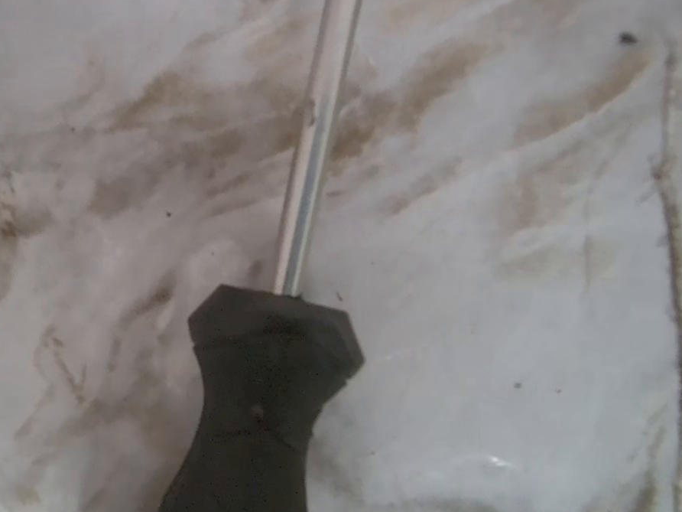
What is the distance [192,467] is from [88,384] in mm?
31

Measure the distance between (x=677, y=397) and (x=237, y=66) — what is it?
0.105 metres

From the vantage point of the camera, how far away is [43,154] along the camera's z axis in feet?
0.294

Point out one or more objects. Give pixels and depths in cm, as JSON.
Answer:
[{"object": "screwdriver", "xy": [243, 436], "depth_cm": 7.9}]

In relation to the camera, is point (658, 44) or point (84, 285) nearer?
point (84, 285)

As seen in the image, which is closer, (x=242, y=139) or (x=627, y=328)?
(x=242, y=139)

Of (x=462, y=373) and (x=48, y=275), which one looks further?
(x=462, y=373)

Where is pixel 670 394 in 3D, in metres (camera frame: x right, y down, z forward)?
(0.061, 0.026, 0.123)

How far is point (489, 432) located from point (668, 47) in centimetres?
7.5

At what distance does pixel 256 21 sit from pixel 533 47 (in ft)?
0.169

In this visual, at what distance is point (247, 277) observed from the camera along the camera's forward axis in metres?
0.101

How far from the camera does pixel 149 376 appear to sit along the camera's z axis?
9.6cm

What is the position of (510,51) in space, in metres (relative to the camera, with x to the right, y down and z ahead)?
(0.029, -0.035, 0.113)

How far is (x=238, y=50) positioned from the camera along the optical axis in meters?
0.100

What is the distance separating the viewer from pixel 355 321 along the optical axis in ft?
0.349

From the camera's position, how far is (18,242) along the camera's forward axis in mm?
89

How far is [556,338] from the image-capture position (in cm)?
11.7

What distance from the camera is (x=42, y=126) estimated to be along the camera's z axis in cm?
9.0
